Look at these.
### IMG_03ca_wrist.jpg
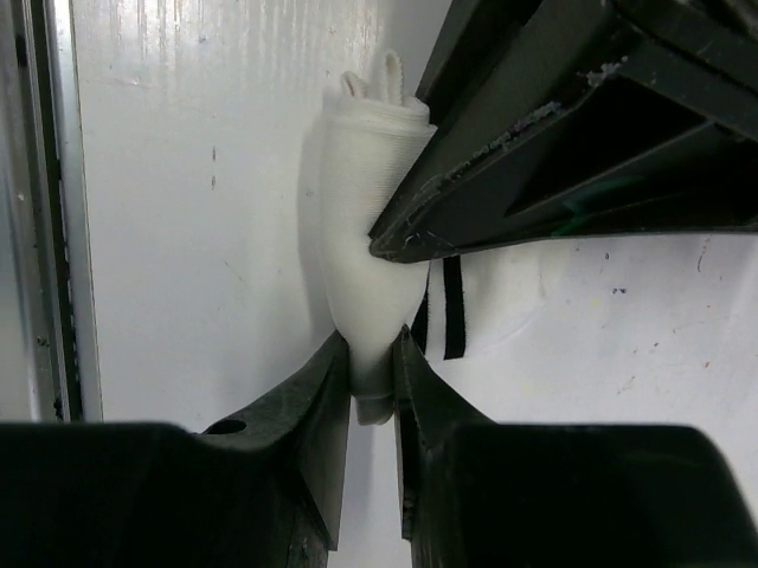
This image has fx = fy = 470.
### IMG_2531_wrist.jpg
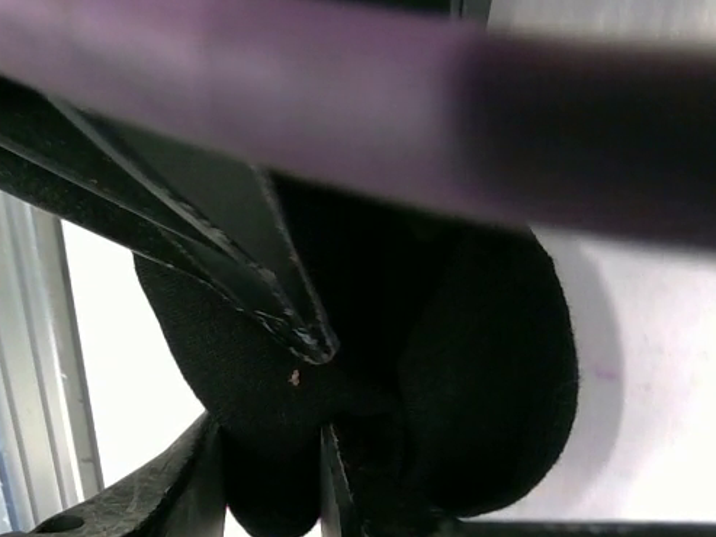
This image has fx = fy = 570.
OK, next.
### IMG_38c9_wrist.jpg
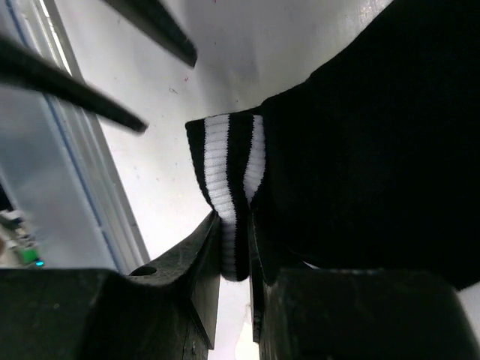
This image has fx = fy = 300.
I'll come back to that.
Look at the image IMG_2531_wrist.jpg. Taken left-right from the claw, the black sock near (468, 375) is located 4.4 centimeters right.
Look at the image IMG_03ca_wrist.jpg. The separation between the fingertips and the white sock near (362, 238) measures 4.2 centimeters.
